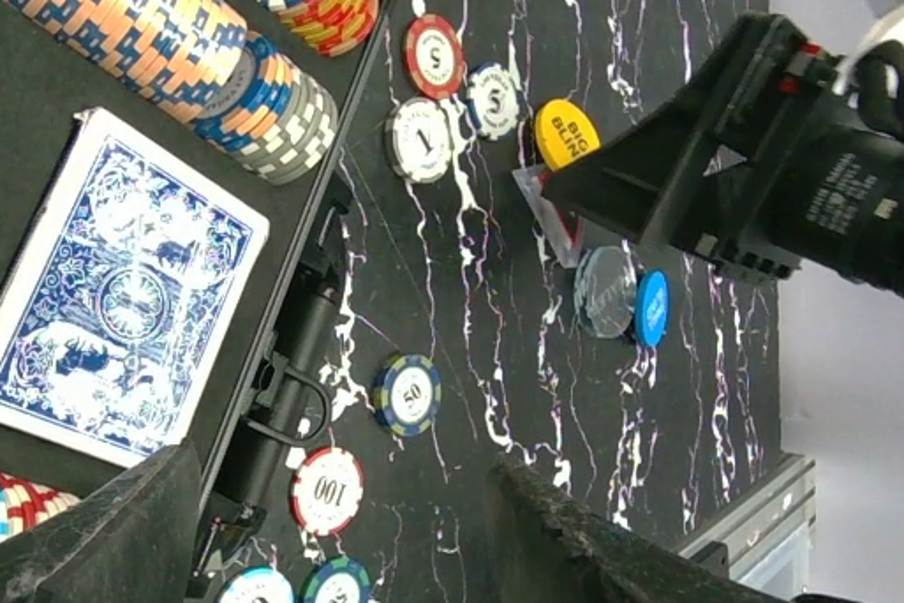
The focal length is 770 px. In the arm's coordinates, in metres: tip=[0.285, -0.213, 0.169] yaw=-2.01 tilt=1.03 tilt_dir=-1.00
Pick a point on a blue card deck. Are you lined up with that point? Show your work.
Blue card deck: at (94, 355)
Where the gripper would land, going straight down: (124, 412)
Error right in the image ≈ -0.009 m
Error up in the image ≈ 0.017 m
Image right, in the arm's axes = (cos(yaw), sin(yaw)) = (cos(-2.01), sin(-2.01)) = (-0.425, -0.905)
Image up, in the arm's axes = (-sin(yaw), cos(yaw)) = (0.905, -0.425)
Move = error right * image right + error up * image up = -0.009 * (-0.425, -0.905) + 0.017 * (0.905, -0.425) = (0.019, 0.001) m
New position = tip + move = (0.285, -0.213) + (0.019, 0.001) = (0.304, -0.212) m
Length of the move = sqrt(0.019^2 + 0.001^2) = 0.019 m
Lined up (within 0.02 m)? 0.019 < 0.02, so yes
